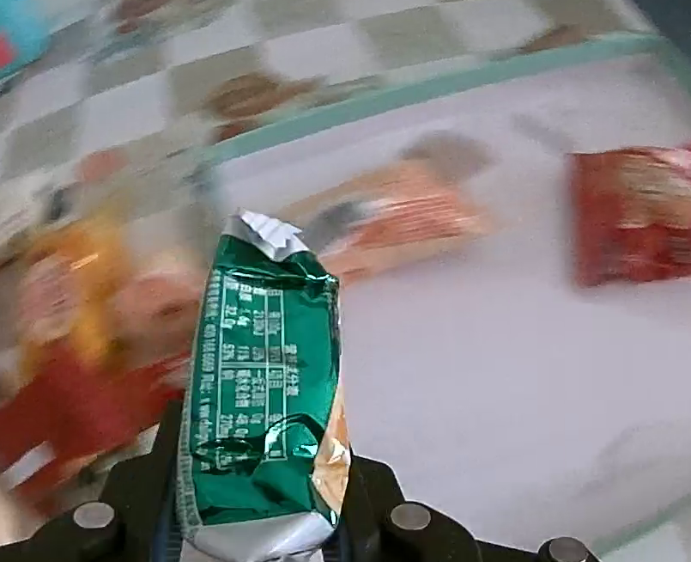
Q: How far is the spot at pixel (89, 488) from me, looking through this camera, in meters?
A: 0.194 meters.
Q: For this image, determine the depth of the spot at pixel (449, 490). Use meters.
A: 0.203 meters.
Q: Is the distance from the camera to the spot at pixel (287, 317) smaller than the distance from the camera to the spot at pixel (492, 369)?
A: Yes.
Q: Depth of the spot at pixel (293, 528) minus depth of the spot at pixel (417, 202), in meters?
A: -0.143 meters.
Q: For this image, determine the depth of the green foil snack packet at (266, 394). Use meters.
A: 0.087 meters.
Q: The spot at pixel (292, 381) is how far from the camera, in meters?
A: 0.089 meters.
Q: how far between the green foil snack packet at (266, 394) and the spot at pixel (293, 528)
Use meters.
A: 0.023 meters.
